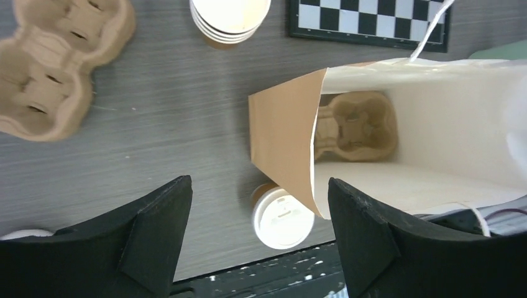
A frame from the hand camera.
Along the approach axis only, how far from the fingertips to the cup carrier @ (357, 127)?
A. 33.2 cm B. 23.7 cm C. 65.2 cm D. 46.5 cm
B.
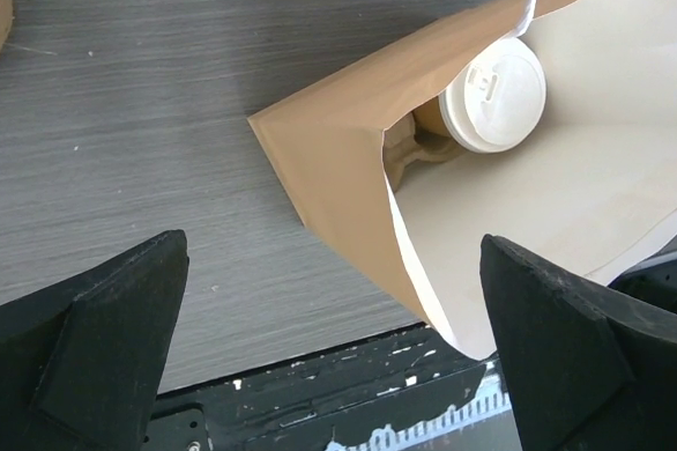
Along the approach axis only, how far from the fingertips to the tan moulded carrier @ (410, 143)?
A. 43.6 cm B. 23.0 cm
B.
